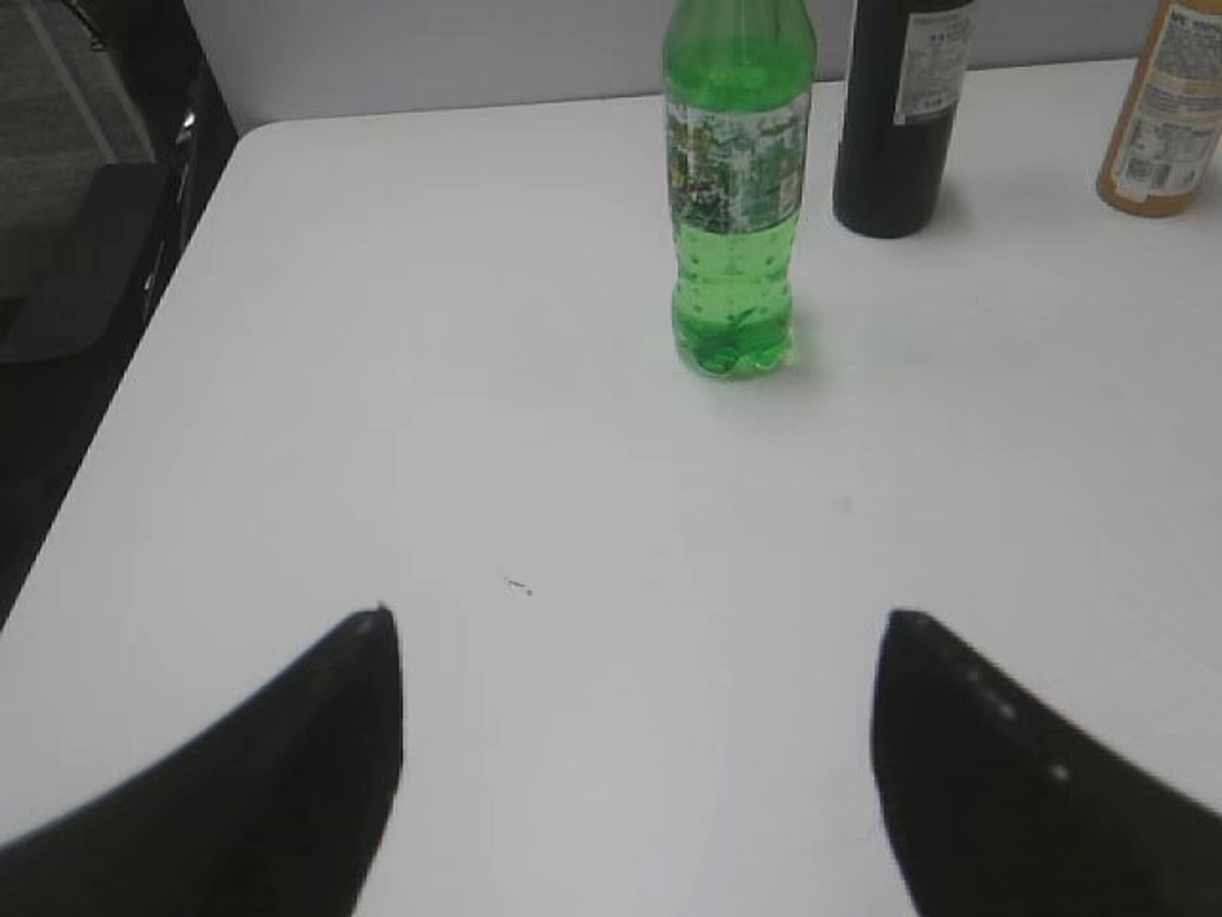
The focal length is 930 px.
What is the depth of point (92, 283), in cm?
64.2
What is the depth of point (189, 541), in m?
0.431
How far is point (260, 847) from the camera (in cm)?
7.8
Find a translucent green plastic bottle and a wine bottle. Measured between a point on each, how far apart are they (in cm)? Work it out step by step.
Translucent green plastic bottle: at (739, 56), depth ≈ 35.5 cm
Wine bottle: at (909, 42), depth ≈ 45.7 cm
Difference across the image ≈ 10.6 cm
Depth difference = 45.7 - 35.5 = 10.2 cm
Distance = sqrt(difference across the image^2 + depth difference^2) = sqrt(10.6^2 + 10.2^2) = 14.7 cm
